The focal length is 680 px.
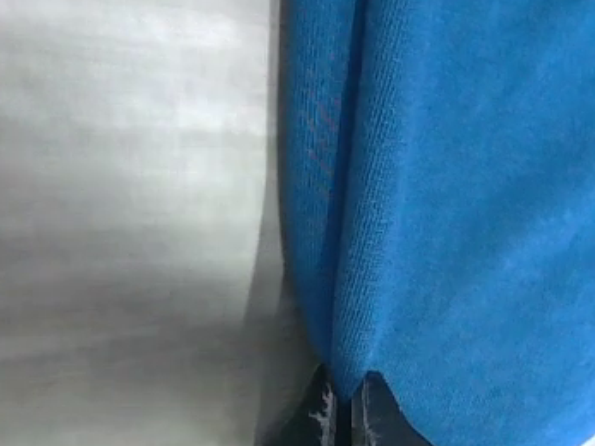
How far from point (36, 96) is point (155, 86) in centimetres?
1.7

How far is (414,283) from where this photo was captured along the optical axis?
0.487ft

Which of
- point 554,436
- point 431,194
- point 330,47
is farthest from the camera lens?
point 554,436

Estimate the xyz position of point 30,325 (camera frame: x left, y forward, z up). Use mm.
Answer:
(42, 109, -16)

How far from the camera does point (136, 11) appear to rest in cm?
10.4

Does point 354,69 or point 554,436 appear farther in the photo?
point 554,436

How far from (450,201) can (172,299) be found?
0.214 feet

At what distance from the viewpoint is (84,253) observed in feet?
0.362

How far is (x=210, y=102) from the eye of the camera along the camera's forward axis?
0.115m

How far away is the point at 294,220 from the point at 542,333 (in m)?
0.090

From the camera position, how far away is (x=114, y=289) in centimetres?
11.5

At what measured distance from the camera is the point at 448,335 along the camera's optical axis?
158 millimetres

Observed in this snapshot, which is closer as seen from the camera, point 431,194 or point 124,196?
point 124,196

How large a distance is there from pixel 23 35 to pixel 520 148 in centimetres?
10.8

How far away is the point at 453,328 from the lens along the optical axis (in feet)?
0.522

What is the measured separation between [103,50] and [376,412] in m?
0.070

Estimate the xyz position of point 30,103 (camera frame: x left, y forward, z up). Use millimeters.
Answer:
(37, 100, 16)

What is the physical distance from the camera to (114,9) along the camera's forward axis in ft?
0.337

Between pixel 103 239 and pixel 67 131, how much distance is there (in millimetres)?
18

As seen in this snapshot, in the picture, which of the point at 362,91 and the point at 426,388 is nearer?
the point at 362,91

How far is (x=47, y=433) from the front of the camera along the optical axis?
115mm

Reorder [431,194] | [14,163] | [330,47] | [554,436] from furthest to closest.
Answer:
[554,436]
[431,194]
[330,47]
[14,163]

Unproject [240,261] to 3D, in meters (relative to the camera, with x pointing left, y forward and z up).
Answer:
(0.010, 0.127, -0.007)
